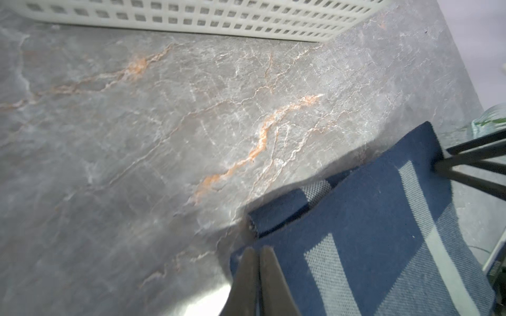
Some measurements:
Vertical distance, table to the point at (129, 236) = 0.0 centimetres
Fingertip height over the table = 4.7 centimetres
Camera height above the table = 14.3 centimetres
